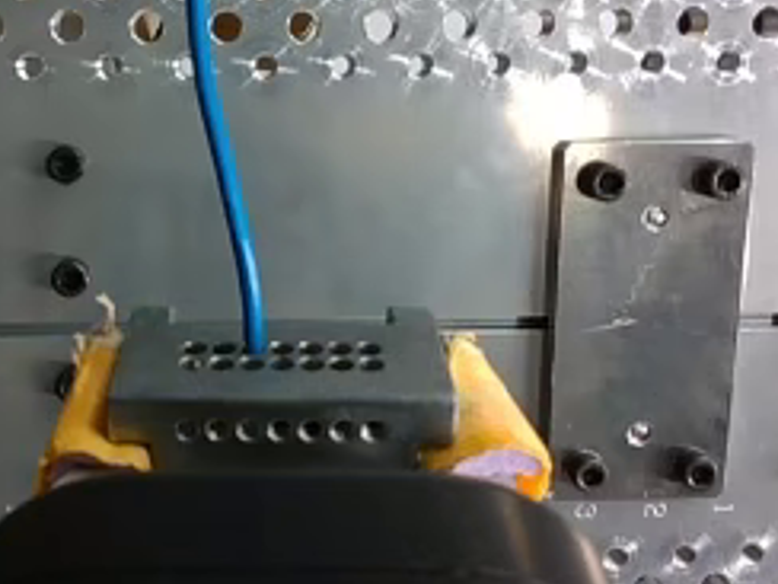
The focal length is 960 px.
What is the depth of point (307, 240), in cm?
25.7
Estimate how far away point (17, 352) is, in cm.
26.0
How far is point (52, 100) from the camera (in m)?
0.247
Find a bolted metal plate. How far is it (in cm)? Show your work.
Pixel: (648, 193)
Edge pixels: (641, 495), (654, 141)
Size in the image = √((654 − 641)² + (495 − 141)²) = 354 px
Actual size ≈ 9.9 cm
Distance = focal length × actual size / size in the image = 960 × 9.9 / 354 = 26.8 cm
